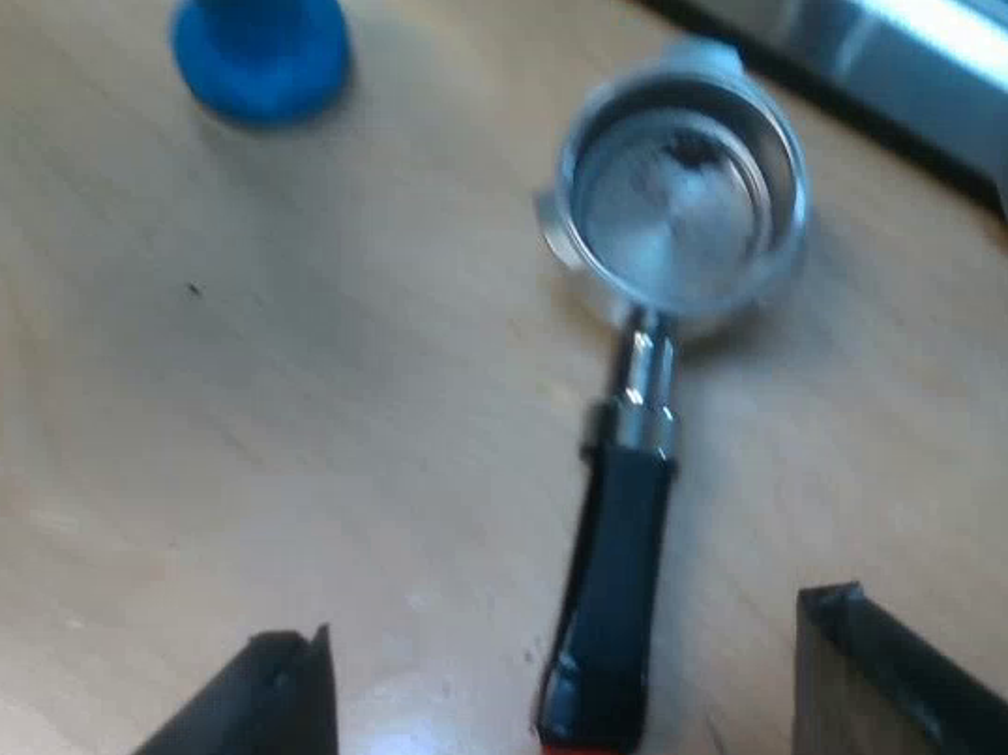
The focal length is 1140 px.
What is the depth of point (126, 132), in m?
0.334
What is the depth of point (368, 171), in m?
0.335
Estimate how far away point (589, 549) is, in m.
0.276
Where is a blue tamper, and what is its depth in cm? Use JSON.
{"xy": [261, 45], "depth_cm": 31.5}
